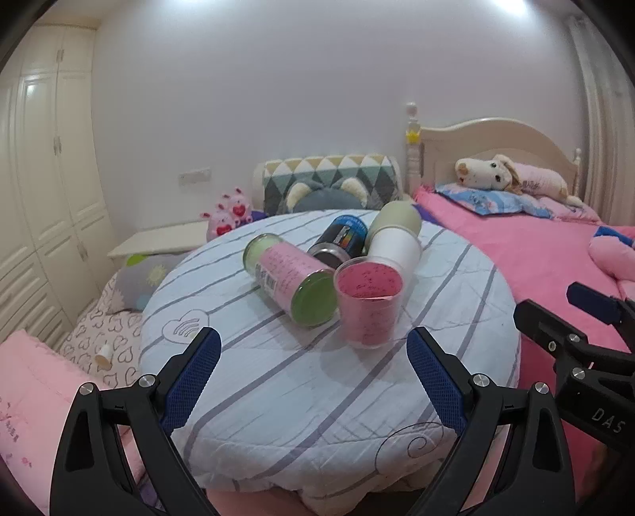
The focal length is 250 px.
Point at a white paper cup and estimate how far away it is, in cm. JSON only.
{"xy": [397, 244], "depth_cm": 27.5}
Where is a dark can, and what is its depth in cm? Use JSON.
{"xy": [340, 244], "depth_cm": 29.6}
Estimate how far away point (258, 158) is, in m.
1.275
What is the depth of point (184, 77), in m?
1.006
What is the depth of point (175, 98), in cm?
107.2
